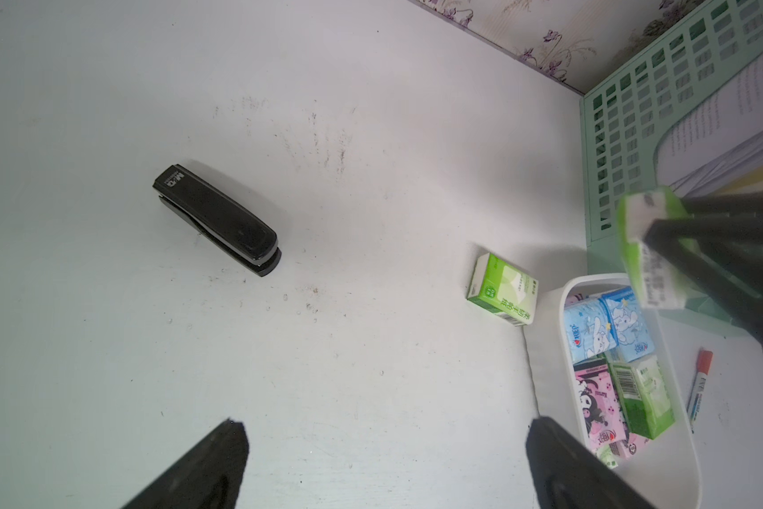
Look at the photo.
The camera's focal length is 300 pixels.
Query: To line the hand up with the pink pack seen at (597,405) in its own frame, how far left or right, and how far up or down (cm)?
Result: right: 21.0 cm, down: 16.8 cm
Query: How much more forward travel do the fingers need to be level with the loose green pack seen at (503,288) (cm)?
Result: approx. 22.0 cm
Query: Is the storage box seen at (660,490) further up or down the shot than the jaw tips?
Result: down
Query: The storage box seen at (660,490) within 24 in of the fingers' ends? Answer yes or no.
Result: yes
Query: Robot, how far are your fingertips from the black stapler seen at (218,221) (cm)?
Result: approx. 20.9 cm
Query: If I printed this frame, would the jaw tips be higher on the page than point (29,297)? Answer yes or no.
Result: no
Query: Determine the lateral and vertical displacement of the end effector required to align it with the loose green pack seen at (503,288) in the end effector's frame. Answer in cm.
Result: right: 12.6 cm, down: 8.5 cm
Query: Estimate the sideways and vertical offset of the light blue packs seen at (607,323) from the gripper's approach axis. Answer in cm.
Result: right: 24.2 cm, down: 11.8 cm
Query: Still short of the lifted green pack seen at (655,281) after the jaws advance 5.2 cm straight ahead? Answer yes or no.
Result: yes
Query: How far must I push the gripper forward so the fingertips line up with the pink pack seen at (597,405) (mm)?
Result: approx. 145 mm
